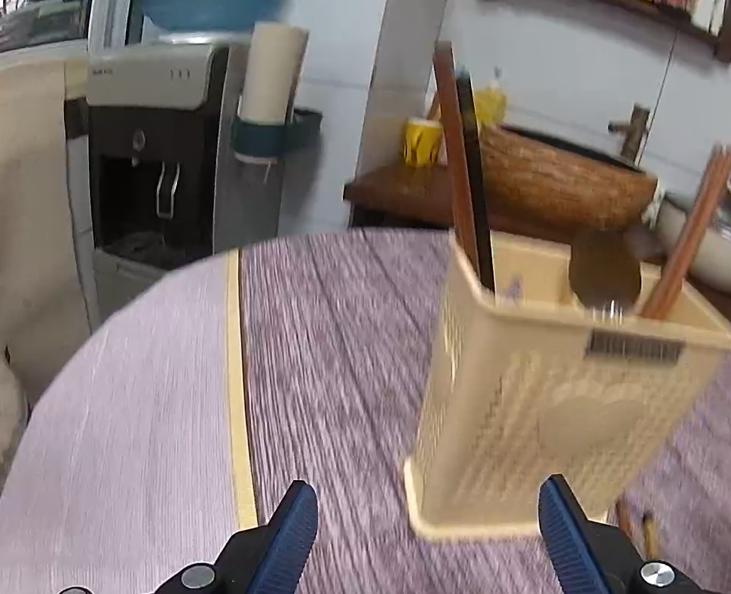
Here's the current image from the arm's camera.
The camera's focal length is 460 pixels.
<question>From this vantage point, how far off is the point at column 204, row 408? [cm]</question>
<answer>Roughly 30.0 centimetres from the viewpoint.</answer>
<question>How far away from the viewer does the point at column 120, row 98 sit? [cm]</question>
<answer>It's roughly 67.9 centimetres from the lens.</answer>
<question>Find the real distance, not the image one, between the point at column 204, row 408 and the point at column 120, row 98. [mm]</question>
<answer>It's about 660 millimetres.</answer>
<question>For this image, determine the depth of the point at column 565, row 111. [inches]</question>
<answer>Approximately 41.1 inches.</answer>
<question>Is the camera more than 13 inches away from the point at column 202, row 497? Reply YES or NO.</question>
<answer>NO</answer>
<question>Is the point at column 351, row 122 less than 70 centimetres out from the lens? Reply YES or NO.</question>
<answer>NO</answer>
